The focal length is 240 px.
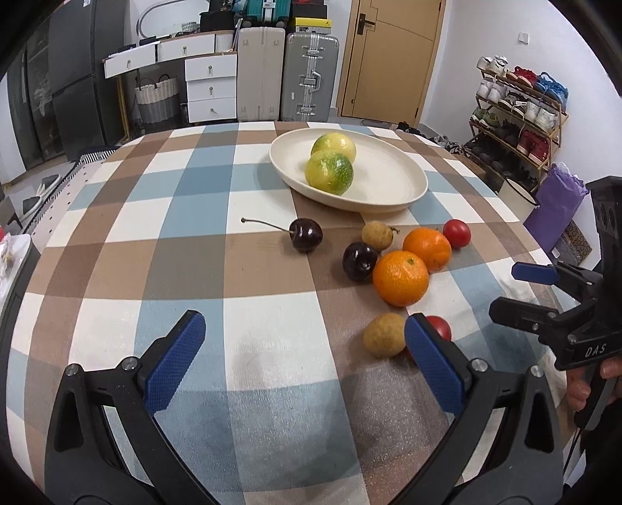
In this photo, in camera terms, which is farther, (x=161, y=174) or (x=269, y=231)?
(x=161, y=174)

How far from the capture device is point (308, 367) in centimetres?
15.0

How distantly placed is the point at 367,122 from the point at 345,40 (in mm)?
955

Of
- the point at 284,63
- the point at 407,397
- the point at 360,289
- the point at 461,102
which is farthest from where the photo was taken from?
the point at 461,102

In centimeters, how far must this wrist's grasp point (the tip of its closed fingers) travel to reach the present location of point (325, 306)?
6.0

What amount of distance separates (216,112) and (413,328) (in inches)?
80.32

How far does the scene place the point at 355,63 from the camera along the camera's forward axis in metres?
1.909

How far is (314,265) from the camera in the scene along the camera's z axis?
21.5 cm

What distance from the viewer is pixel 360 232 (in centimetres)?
25.4

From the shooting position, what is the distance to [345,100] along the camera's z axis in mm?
2217

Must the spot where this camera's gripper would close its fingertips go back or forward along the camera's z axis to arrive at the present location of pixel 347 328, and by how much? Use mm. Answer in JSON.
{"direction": "forward", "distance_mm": 44}

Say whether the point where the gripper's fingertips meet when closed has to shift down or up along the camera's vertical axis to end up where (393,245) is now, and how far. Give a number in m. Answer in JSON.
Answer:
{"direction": "up", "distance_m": 0.033}

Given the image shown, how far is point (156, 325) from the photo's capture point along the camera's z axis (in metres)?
0.154

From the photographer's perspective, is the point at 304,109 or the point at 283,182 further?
the point at 304,109

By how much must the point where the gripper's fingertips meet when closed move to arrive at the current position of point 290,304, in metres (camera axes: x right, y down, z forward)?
(-0.011, 0.013, 0.054)

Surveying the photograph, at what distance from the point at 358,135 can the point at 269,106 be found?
1611mm

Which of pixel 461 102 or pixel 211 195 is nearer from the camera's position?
pixel 211 195

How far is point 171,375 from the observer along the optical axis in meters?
0.074

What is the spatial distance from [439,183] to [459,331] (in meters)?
0.286

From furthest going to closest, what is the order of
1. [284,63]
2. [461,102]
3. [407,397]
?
[461,102] → [284,63] → [407,397]

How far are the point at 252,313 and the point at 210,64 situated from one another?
1929 mm

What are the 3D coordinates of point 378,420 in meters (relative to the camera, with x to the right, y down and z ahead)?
(0.051, 0.120, 0.123)

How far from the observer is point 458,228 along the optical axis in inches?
9.37

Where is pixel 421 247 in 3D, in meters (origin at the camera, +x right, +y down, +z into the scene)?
(0.105, 0.003, 0.197)

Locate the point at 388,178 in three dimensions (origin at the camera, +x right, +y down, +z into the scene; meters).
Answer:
(0.128, -0.099, 0.338)

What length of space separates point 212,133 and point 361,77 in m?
2.354

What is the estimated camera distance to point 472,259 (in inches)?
9.54
